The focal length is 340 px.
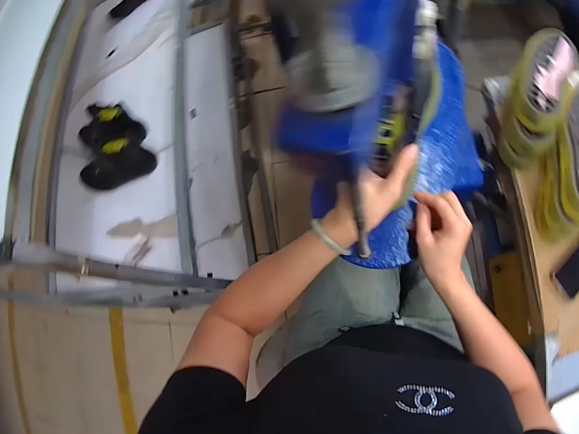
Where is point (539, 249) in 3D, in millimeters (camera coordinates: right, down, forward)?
(468, 76, 510)

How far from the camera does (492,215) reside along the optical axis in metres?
1.09

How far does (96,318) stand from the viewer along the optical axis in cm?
142.8

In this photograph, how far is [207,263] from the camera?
1.08m

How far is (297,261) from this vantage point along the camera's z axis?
1.318 feet

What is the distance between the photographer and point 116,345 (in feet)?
4.83

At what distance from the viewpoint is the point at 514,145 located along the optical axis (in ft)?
1.64

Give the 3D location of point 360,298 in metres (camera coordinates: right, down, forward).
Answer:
(0.120, 0.141, 0.561)

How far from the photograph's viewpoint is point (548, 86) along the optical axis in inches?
17.50

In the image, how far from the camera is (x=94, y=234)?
740 millimetres

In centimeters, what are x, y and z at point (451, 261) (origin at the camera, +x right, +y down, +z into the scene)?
(19.9, 5.9, 38.3)

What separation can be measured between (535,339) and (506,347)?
0.27 m

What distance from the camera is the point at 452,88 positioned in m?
0.48
